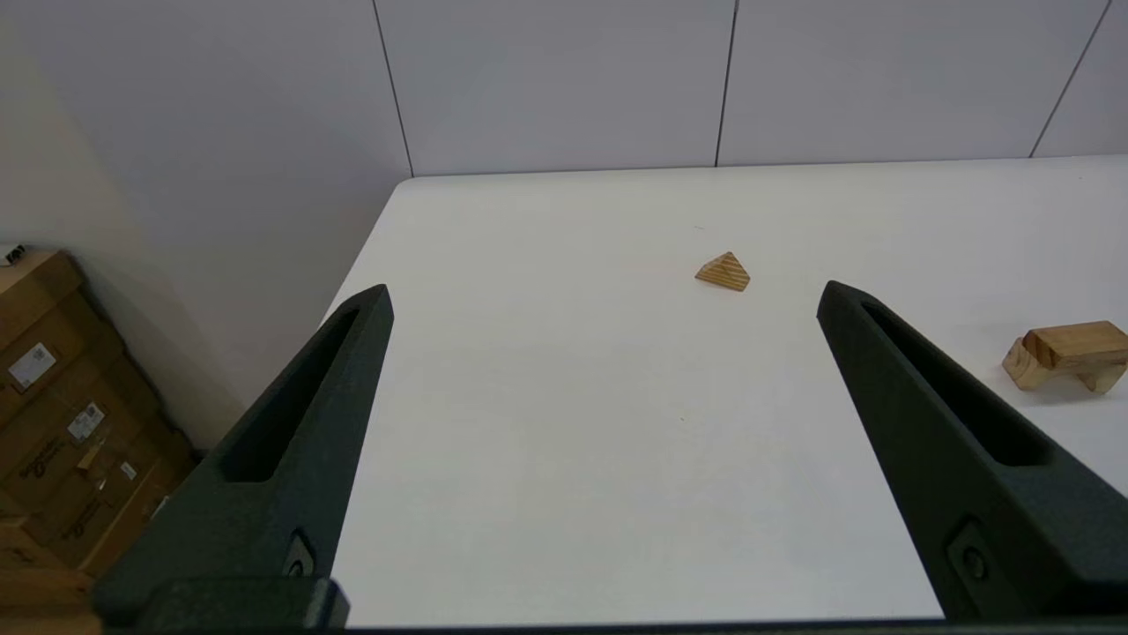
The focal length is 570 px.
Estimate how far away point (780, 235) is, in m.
0.599
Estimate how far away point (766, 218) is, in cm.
62.6
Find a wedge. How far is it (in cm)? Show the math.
Pixel: (723, 272)
Opposite edges: (705, 263), (749, 276)
Span in the image = √((749 − 705)² + (276 − 263)²) = 46 px
Physical span ≈ 4.3 cm
Depth = focal length × physical span / span in the image = 570 × 4.3 / 46 = 53.3 cm
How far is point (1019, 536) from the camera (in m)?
0.068
